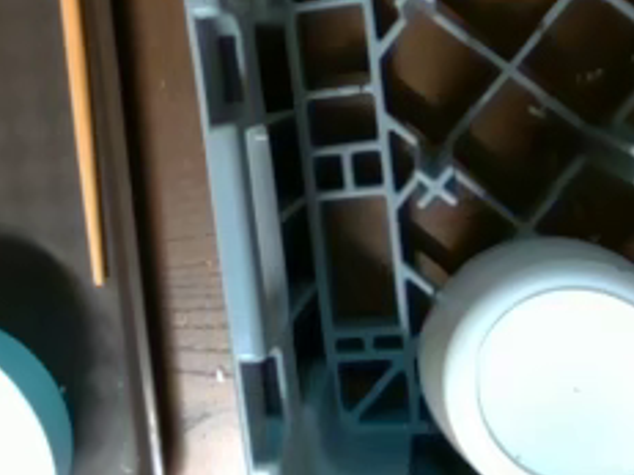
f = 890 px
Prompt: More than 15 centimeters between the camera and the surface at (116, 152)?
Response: yes

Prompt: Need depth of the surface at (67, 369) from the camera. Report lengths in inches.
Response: around 14.1 inches

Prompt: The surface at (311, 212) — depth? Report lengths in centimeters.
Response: around 32.4 centimeters

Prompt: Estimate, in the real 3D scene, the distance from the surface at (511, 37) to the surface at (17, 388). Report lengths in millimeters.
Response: around 214 millimeters

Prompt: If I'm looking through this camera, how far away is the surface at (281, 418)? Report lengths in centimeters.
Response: around 26.7 centimeters

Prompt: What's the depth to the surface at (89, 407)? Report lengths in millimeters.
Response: around 360 millimeters

